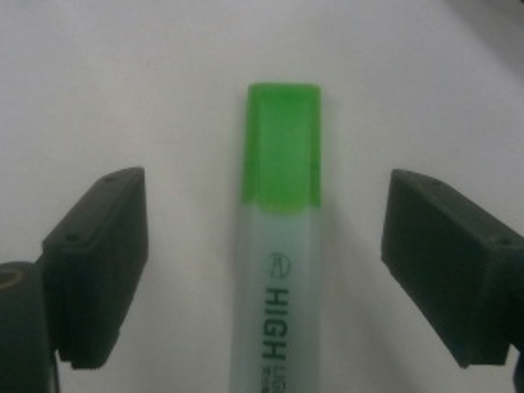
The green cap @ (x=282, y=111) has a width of 22 millimeters.
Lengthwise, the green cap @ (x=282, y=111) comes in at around 41 millimeters.
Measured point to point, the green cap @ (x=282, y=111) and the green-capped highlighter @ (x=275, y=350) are 70 millimeters apart.
